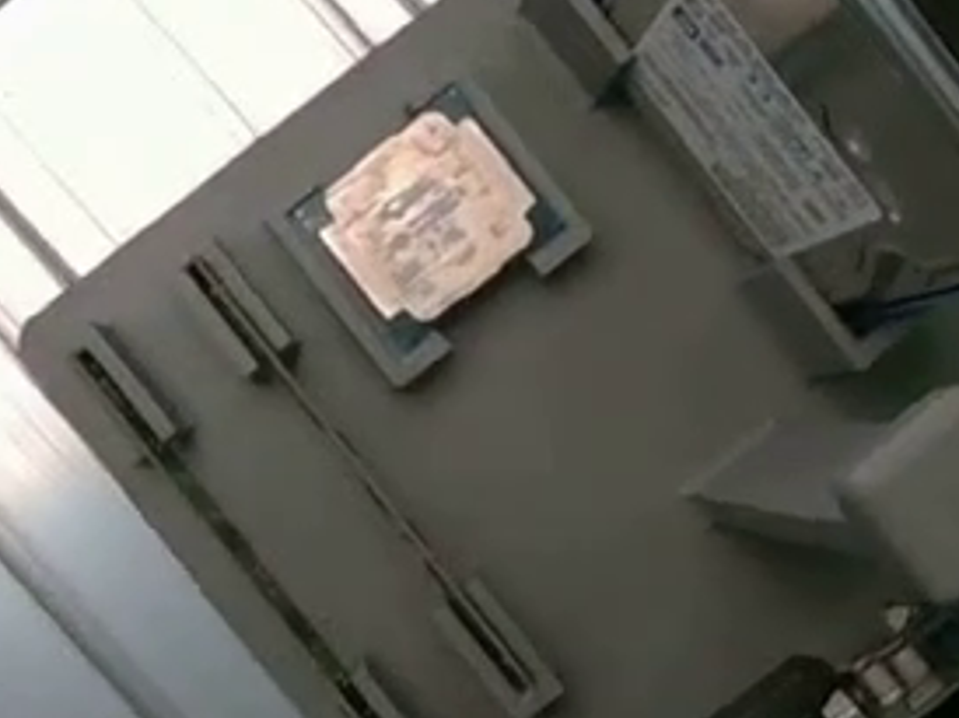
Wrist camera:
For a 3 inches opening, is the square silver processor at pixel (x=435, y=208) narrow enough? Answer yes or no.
yes
